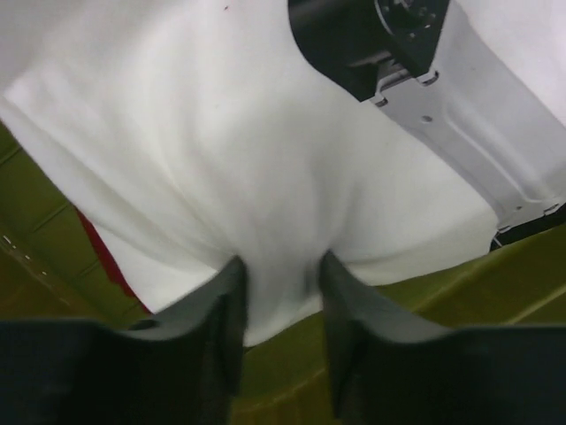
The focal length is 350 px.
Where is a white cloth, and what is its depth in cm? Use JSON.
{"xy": [179, 117], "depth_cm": 12.0}
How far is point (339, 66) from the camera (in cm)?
11.9
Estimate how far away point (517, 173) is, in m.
0.134
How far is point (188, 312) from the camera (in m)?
0.081
